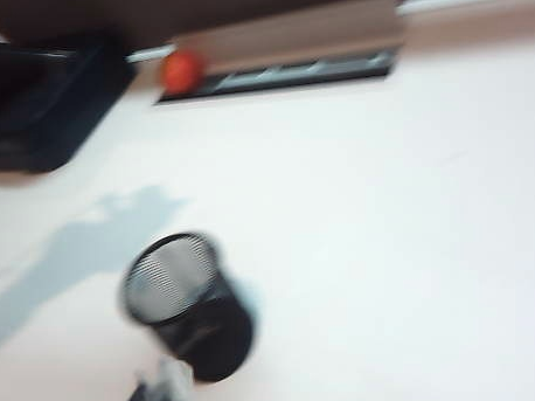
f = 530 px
How wide is the orange ball, so I know how far to open the claw? (in m) Digits only. 0.066
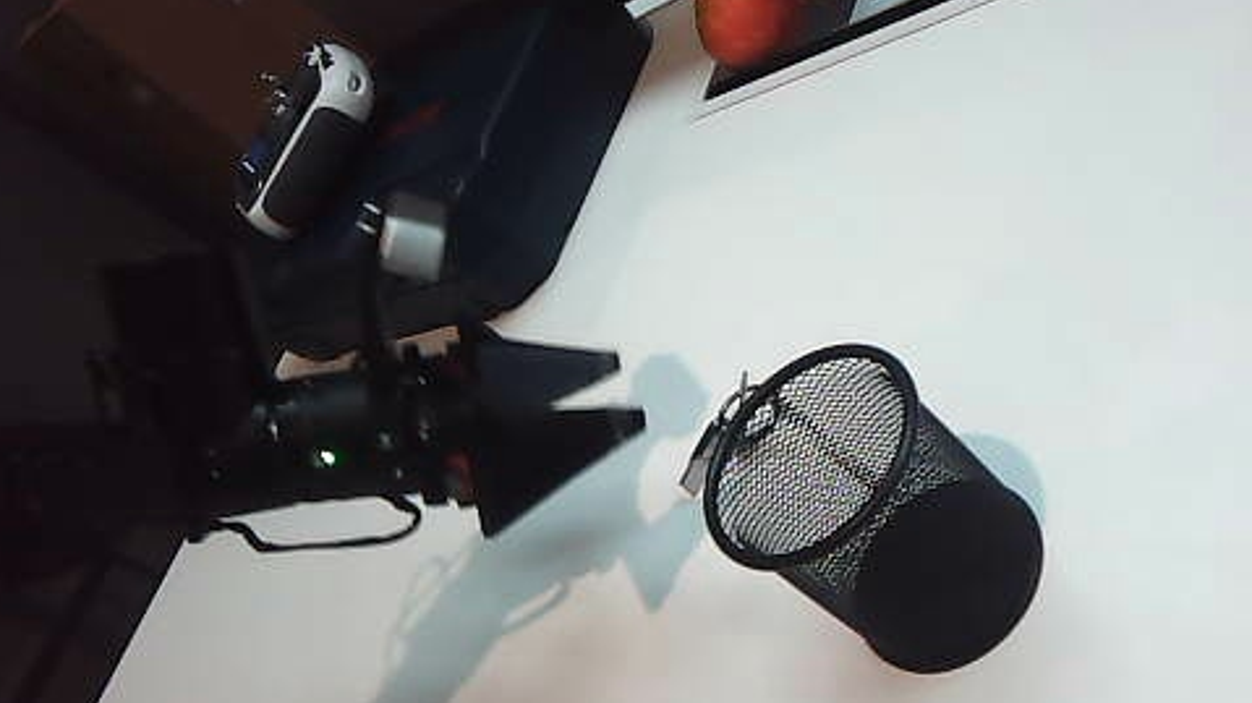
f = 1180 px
How wide is the black basket, so I know how far to open the claw? (in m) Digits only. 0.075
